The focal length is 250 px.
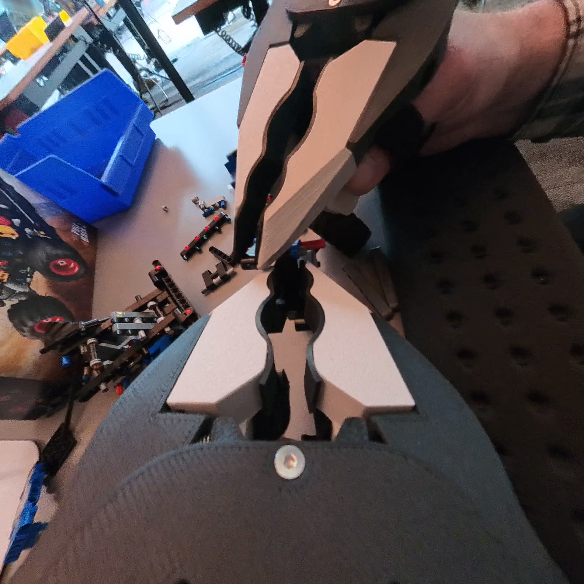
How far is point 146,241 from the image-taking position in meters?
0.328

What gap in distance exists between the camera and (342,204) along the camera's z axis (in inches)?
5.33

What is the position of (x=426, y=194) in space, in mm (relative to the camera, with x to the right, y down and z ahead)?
(100, -72, 182)

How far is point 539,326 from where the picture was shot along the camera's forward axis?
0.127 metres

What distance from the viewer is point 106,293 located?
31.1 centimetres

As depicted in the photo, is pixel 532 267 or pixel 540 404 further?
pixel 532 267

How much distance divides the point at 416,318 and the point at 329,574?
13.9cm

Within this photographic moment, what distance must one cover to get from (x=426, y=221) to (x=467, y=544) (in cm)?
17.4

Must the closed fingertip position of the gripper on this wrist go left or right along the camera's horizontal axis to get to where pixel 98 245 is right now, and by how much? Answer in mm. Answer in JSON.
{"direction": "left", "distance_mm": 294}

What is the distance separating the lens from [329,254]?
216 millimetres

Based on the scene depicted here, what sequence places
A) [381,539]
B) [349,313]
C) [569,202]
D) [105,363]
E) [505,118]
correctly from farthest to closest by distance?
[569,202] > [105,363] > [505,118] > [349,313] > [381,539]

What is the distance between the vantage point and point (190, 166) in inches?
14.57

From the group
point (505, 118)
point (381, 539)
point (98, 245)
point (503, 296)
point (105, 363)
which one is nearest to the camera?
point (381, 539)

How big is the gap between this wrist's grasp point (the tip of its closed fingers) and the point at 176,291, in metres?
0.128

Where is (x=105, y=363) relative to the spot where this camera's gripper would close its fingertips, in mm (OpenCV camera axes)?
(-157, 75, 53)

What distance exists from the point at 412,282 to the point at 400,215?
55 mm

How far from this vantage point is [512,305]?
13.5cm

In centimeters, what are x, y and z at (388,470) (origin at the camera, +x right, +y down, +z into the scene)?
(1.9, 3.5, 4.8)

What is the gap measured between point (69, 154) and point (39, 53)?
2228 millimetres

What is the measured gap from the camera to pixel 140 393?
2.61 inches

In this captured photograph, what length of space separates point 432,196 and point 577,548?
7.45 inches

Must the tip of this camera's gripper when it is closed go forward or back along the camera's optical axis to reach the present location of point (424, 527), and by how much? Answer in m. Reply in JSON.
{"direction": "back", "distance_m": 0.111}

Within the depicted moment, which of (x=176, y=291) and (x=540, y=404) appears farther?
(x=176, y=291)

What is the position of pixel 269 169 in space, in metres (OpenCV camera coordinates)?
(-0.011, -0.059, 0.119)

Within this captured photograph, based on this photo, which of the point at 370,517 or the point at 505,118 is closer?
the point at 370,517

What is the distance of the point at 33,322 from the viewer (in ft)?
0.792

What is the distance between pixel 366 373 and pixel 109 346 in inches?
9.22
